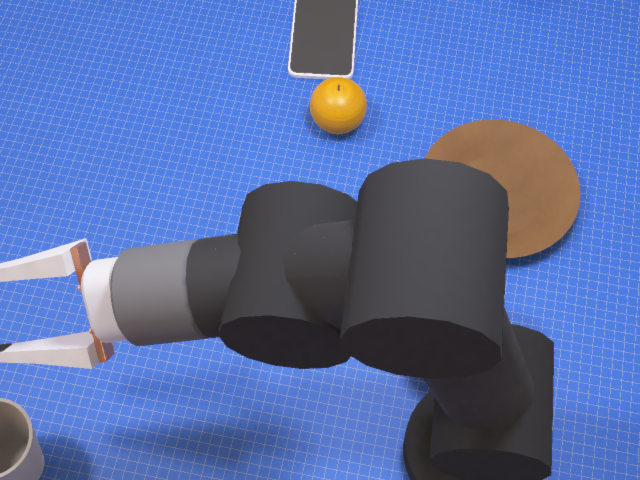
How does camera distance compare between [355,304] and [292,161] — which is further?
[292,161]

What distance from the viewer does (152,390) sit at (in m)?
0.973

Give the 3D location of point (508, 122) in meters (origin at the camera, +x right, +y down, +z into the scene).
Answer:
(0.204, -0.127, 1.091)

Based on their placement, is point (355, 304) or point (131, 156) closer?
point (355, 304)

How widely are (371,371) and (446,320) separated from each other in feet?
1.431

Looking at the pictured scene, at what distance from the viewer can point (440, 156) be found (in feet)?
3.535

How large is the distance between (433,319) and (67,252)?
1.036 ft

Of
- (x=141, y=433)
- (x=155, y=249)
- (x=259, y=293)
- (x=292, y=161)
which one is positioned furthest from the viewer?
(x=292, y=161)

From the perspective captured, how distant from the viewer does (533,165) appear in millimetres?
1083

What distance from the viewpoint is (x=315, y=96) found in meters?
1.076

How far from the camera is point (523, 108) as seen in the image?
1.126 meters

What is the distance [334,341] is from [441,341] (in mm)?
122

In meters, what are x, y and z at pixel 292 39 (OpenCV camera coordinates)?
(-0.032, -0.230, 1.160)

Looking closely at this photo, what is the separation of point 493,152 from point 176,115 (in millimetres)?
351

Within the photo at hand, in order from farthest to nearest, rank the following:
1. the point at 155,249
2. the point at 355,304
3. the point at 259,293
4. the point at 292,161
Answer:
1. the point at 292,161
2. the point at 155,249
3. the point at 259,293
4. the point at 355,304

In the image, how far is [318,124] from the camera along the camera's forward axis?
1087 mm

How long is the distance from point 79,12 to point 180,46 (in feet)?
0.432

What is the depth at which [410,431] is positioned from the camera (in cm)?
91.9

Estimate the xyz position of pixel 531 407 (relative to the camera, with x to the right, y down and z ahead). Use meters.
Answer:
(0.162, 0.128, 0.774)

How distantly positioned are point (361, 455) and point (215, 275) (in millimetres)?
319

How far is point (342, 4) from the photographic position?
118.4 cm

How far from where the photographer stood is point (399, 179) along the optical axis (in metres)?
0.604

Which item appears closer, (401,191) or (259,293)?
(401,191)
